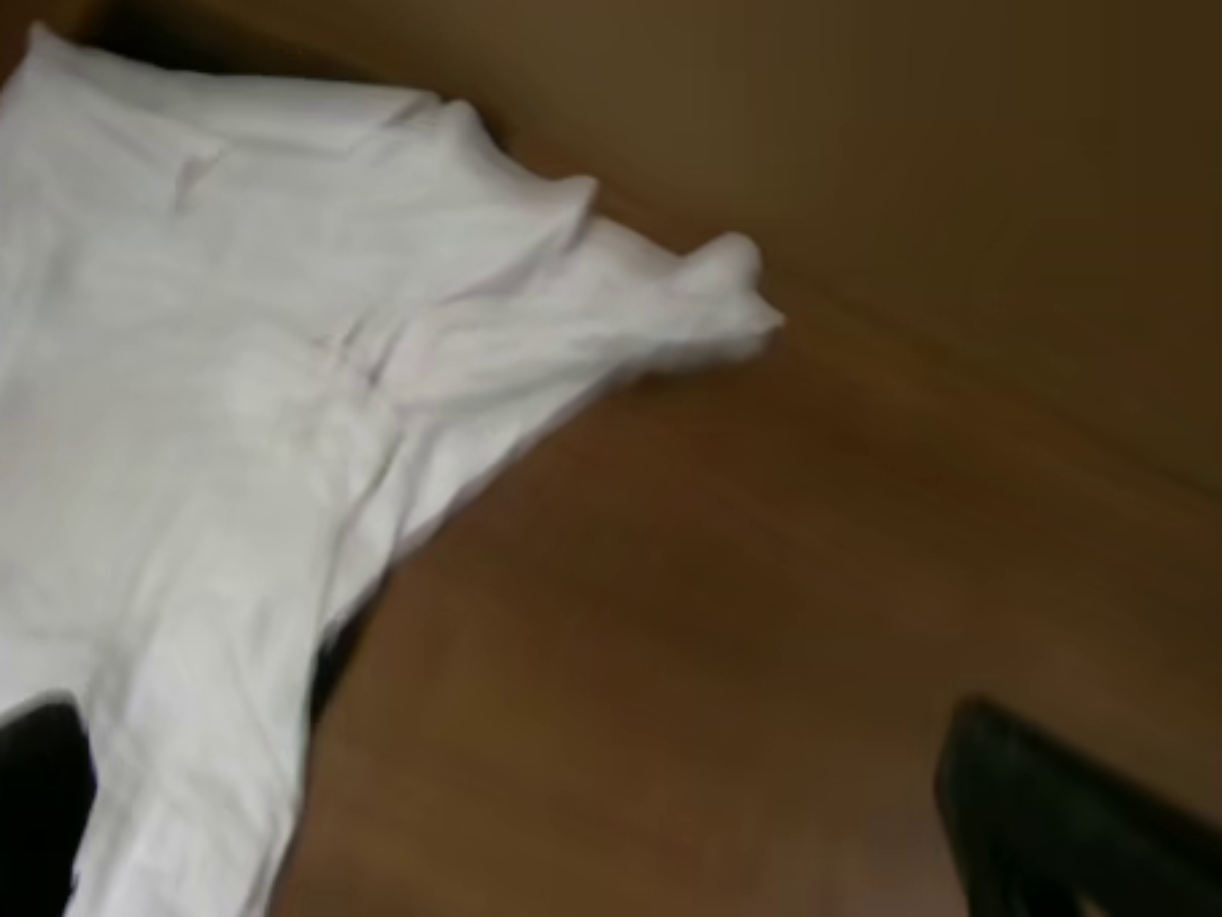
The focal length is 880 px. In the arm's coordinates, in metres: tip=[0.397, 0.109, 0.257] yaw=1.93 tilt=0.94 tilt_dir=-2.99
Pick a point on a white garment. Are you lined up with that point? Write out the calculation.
White garment: pixel (74, 486)
Going straight down, the gripper lands at: (317, 822)
Offset right in the picture ≈ -0.108 m
Offset up in the picture ≈ 0.117 m
Picture right, in the arm's axes = (cos(yaw), sin(yaw)) = (cos(1.93), sin(1.93)) = (-0.352, 0.936)
Picture up, in the arm's axes = (-sin(yaw), cos(yaw)) = (-0.936, -0.352)
Move = offset right × picture right + offset up × picture up = -0.108 × (-0.352, 0.936) + 0.117 × (-0.936, -0.352) = (-0.071, -0.142) m
New position = tip + move = (0.397, 0.109) + (-0.071, -0.142) = (0.326, -0.033) m
Length of the move = √((-0.071)² + (-0.142)²) = 0.159 m
Lined up (within 0.02 m)? 0.159 ≥ 0.02, so no
